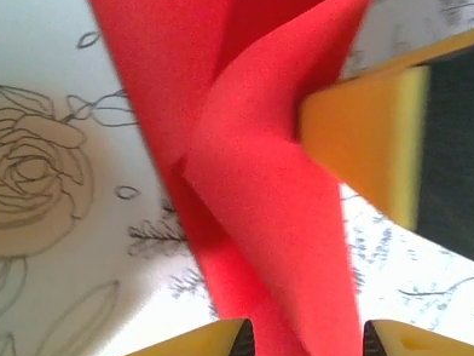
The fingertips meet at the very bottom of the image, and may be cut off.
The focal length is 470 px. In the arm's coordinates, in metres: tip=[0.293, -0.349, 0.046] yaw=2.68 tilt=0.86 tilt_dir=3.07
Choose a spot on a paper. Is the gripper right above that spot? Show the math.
Paper: at (80, 275)
Going straight down, the gripper lands at: (217, 297)
Error right in the picture ≈ -0.031 m
Error up in the picture ≈ 0.015 m
Picture right, in the arm's axes = (cos(yaw), sin(yaw)) = (cos(2.68), sin(2.68)) = (-0.895, 0.445)
Picture up, in the arm's axes = (-sin(yaw), cos(yaw)) = (-0.445, -0.895)
Move = error right * picture right + error up * picture up = -0.031 * (-0.895, 0.445) + 0.015 * (-0.445, -0.895) = (0.021, -0.027) m
Target = tip + move = (0.293, -0.349) + (0.021, -0.027) = (0.314, -0.376) m
Length of the move = sqrt(0.021^2 + (-0.027)^2) = 0.034 m
Lined up (within 0.02 m)? 0.034 >= 0.02, so no
